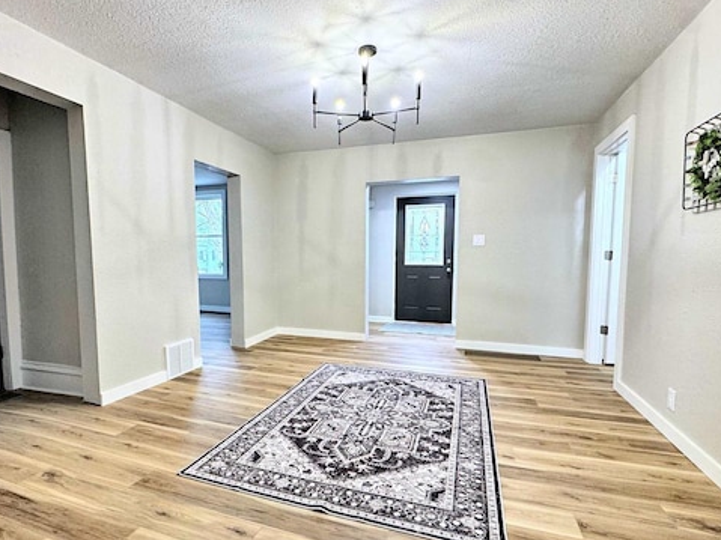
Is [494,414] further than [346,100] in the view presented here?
No

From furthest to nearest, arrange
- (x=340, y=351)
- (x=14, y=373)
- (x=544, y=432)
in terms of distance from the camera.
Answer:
(x=340, y=351)
(x=14, y=373)
(x=544, y=432)

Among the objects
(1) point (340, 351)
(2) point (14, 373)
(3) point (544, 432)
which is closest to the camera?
(3) point (544, 432)

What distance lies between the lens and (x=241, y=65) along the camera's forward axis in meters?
2.90

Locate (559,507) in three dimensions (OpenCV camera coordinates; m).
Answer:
(0.87, 1.05, 1.79)

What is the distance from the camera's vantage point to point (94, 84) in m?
2.76

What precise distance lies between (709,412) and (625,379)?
1.14 m

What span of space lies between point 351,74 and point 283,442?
8.75 feet

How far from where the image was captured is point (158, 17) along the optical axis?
7.50 feet

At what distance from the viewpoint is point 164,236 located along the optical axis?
11.2ft

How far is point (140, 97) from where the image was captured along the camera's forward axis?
10.4 feet

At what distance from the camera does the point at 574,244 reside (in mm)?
4489

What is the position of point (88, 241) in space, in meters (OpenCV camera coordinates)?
(-1.96, -0.20, 2.73)

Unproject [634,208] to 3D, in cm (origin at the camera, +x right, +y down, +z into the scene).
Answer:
(207, -46, 326)

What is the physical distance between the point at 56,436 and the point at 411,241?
17.6 ft

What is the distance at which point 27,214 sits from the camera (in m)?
3.02

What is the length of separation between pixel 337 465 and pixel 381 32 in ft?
8.32

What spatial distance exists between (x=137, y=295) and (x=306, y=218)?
2.59 m

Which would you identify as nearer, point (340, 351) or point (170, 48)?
point (170, 48)

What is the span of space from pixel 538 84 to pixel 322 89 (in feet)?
5.66

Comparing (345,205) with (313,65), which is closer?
(313,65)

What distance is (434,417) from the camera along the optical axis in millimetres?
2724

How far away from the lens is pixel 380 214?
6.73m
